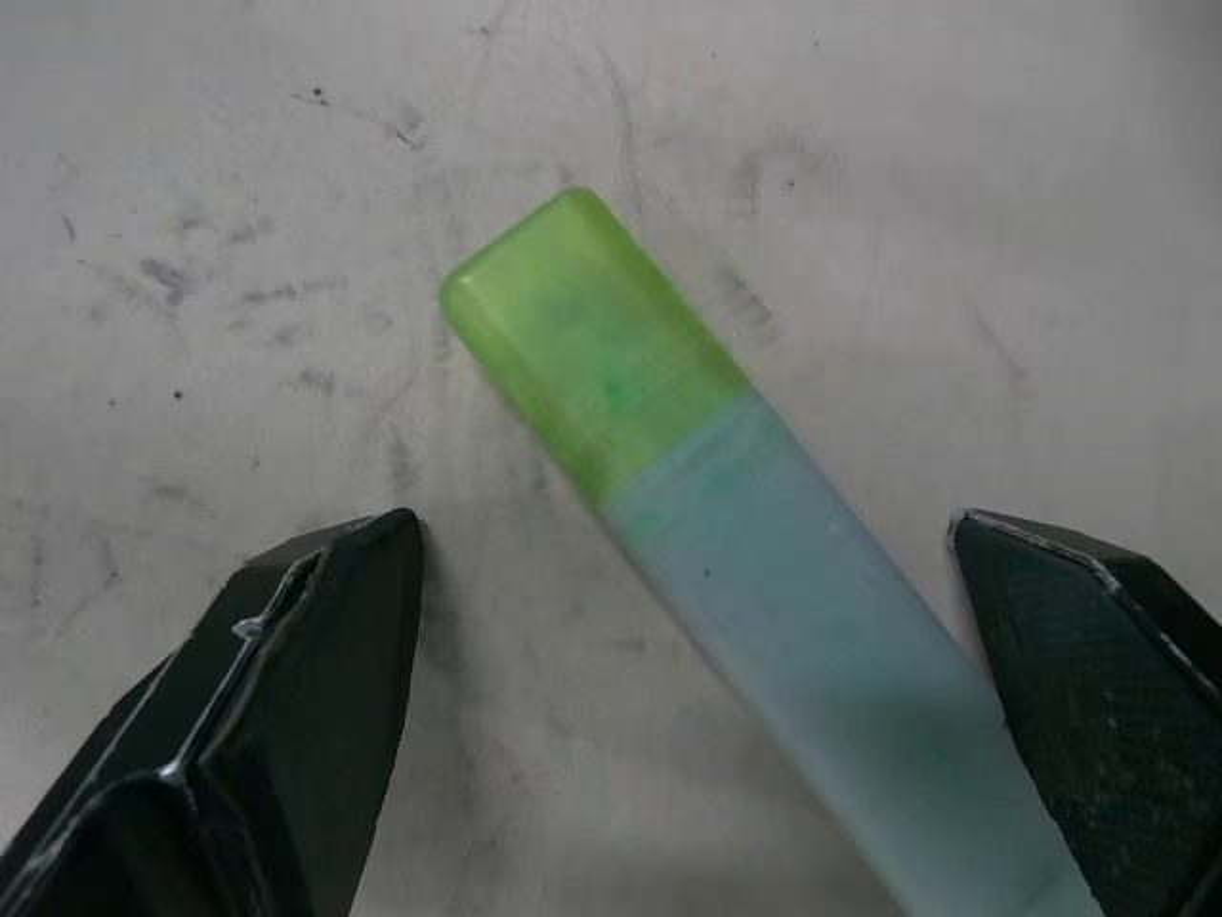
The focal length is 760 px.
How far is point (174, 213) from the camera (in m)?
0.103
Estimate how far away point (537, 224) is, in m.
0.095
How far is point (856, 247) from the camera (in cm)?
10.9
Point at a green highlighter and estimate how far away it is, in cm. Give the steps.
Position in the image: (694, 472)
Endpoints: (703, 649), (862, 524)
Apparent span = sqrt((862 - 703)^2 + (649 - 524)^2) = 202 px
Real span: about 2.6 cm
Distance = focal length * real span / apparent span = 760 * 2.6 / 202 = 9.8 cm
